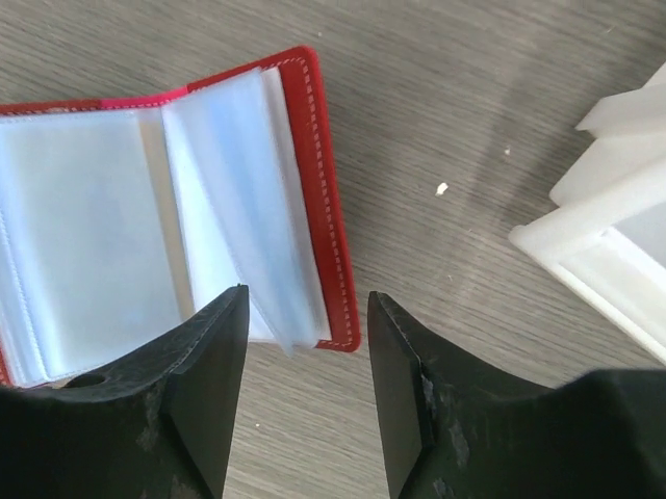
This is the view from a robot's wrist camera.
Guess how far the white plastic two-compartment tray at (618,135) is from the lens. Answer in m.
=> 0.150 m
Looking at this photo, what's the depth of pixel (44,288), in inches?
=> 6.1 in
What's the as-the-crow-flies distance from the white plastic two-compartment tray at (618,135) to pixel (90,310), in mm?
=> 194 mm
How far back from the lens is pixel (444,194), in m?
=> 0.186 m
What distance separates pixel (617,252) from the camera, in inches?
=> 5.6 in
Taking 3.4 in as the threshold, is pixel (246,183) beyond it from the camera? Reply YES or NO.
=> YES
